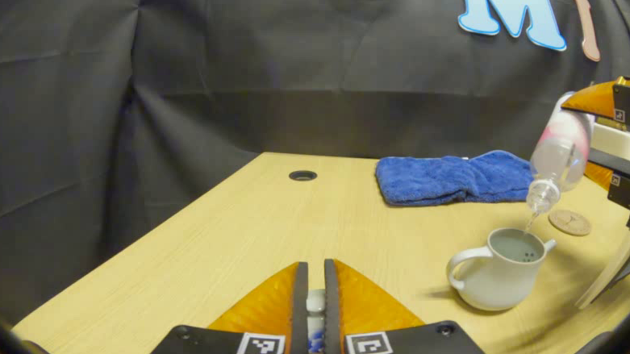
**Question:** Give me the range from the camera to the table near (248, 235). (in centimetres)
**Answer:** roughly 32.8 cm

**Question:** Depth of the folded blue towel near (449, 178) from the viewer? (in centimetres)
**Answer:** roughly 42.5 cm

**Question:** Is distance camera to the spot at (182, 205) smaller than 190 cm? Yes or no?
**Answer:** yes

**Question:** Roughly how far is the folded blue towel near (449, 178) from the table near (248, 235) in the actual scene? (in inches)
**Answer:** roughly 14.0 in

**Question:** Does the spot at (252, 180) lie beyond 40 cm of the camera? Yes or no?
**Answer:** yes

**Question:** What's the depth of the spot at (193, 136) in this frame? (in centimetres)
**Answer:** roughly 68.6 cm

